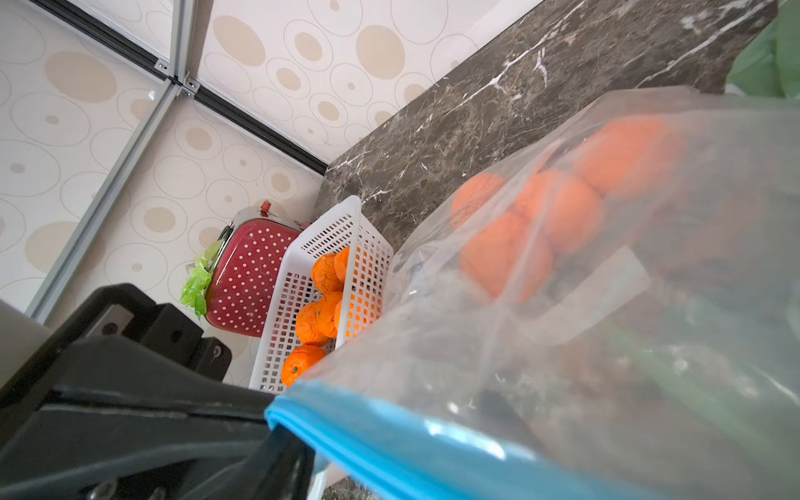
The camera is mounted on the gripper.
For moving the white basket seen at (329,235) to the orange seen at (306,355), state the direction in the image: up or down. Answer in JSON.
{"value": "down"}
which way from the gripper is the orange seen at (306,355) in the image, left or right? Answer in JSON.
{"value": "left"}
If the white basket seen at (329,235) stays put, does the gripper need to shift left to align with it? Answer in JSON.
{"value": true}
